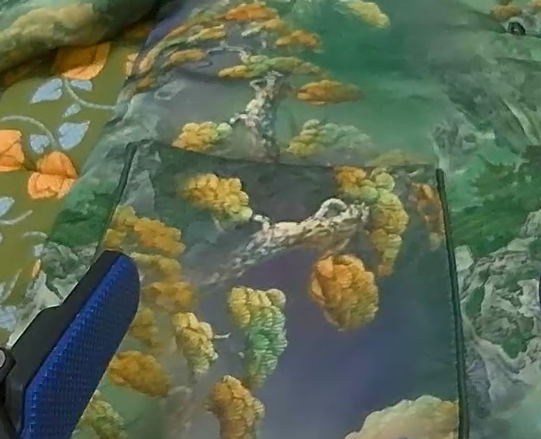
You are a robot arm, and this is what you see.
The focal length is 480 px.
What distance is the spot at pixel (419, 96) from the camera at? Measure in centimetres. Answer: Measured from the camera, the spot at pixel (419, 96) is 22.2 cm away.
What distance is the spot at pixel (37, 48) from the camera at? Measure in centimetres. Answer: Measured from the camera, the spot at pixel (37, 48) is 27.3 cm away.
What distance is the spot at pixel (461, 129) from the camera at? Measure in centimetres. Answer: Measured from the camera, the spot at pixel (461, 129) is 20.8 cm away.
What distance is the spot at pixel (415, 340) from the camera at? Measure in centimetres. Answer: Measured from the camera, the spot at pixel (415, 340) is 15.8 cm away.
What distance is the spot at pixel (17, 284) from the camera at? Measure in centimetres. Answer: Measured from the camera, the spot at pixel (17, 284) is 21.3 cm away.
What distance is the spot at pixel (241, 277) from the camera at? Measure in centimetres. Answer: Measured from the camera, the spot at pixel (241, 277) is 17.8 cm away.
